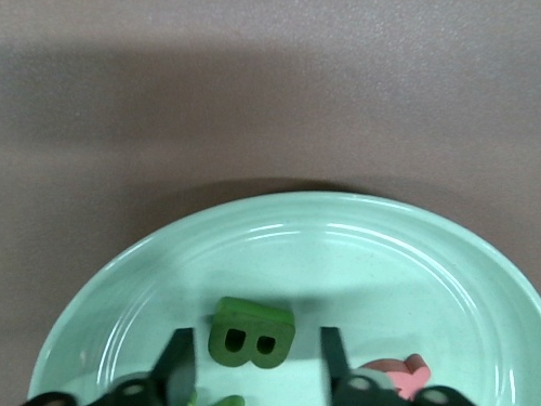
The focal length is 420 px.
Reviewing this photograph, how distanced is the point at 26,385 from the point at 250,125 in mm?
141

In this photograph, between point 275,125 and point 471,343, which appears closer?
point 275,125

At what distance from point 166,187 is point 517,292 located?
0.127 meters

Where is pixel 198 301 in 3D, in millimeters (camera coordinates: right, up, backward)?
(-27, -37, -159)

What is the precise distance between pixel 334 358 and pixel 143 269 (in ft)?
0.229

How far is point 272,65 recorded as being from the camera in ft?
0.453

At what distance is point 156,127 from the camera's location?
0.471ft

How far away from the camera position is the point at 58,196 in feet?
0.493

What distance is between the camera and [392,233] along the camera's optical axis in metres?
0.147

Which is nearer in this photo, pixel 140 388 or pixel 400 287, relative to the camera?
pixel 140 388

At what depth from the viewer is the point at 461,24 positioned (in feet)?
0.442

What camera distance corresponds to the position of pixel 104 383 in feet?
0.542

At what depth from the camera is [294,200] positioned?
126mm

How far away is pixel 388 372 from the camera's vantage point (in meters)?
0.166

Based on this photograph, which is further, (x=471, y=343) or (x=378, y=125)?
(x=471, y=343)

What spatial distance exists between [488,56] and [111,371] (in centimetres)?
18.0

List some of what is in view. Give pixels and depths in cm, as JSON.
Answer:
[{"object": "pink letter", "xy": [396, 378], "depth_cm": 16.7}, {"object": "plate", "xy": [422, 282], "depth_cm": 15.7}]

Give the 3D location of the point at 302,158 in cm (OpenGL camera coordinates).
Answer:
(1.1, 1.6, -14.8)
